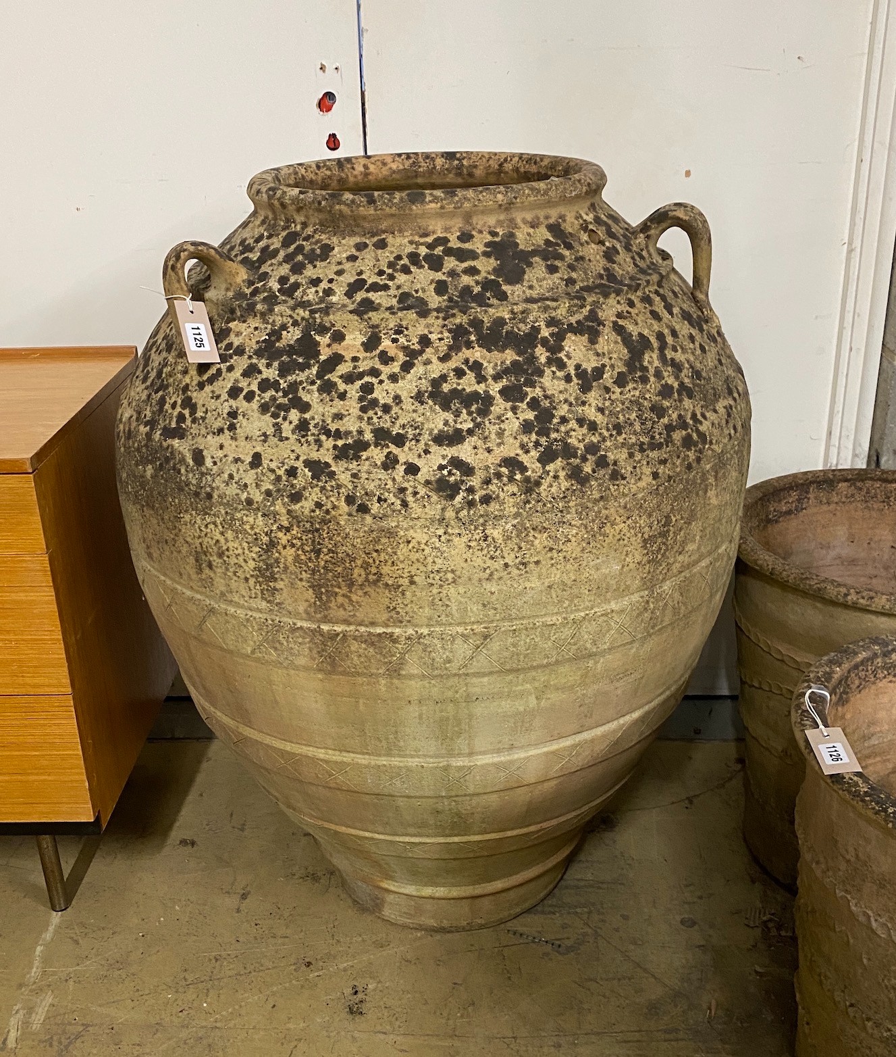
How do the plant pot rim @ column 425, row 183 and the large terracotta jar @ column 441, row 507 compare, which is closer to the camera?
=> large terracotta jar
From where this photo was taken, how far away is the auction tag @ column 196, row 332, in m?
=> 1.966
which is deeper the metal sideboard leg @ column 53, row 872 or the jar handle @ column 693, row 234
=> metal sideboard leg
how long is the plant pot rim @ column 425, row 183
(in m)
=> 0.480
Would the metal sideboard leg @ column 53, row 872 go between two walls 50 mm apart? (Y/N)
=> Y
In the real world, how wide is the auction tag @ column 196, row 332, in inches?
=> 1.5
